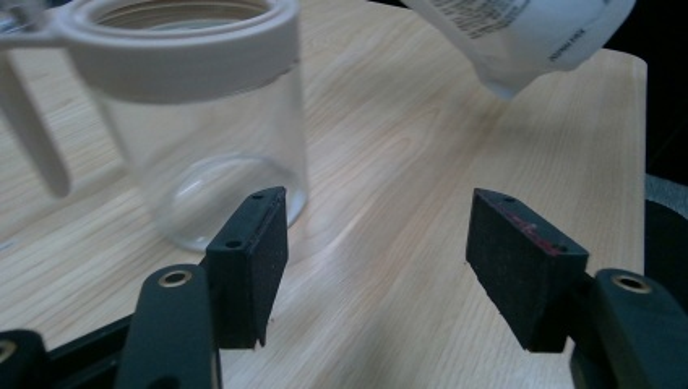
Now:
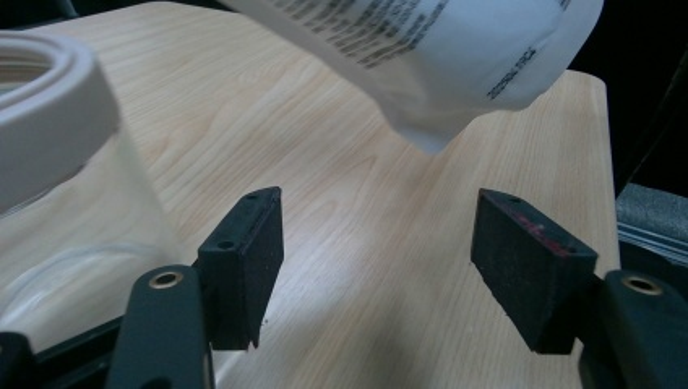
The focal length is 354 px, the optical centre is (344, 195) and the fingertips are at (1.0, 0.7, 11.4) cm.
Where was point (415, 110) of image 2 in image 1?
[498, 69]
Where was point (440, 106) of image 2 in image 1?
[516, 66]
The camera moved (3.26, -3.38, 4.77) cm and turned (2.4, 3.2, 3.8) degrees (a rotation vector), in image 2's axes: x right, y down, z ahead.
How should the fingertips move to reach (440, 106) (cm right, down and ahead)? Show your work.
Same point in image 1: (516, 66)
Lens distortion: small
Without the rotation = (516, 66) rotated by (-2.4, -3.2, -3.8) degrees = (482, 75)
Parallax in x = 482 - 440 = 42 px
Pixels from centre = 482 - 344 = 138 px
Depth = (focal length * move right - pixels from centre * move ahead) / parallax = (354 * 3.26 - 138 * 4.77) / 42 = (1154.04 - 658.26) / 42 = 495.78 / 42 = 11.8 cm
Right of the camera = (x - centre x) * depth / focal length = (440 - 344) * 11.8 / 354 = 3.2 cm
Down from the camera = (y - centre y) * depth / focal length = (106 - 195) * 11.8 / 354 = -3.0 cm
From the fingertips = (right, down, depth) - fingertips = (3.2, -3.0, 11.8) - (1.0, 0.7, 11.4) = (2.2, -3.7, 0.4) cm
Between the fingers? no
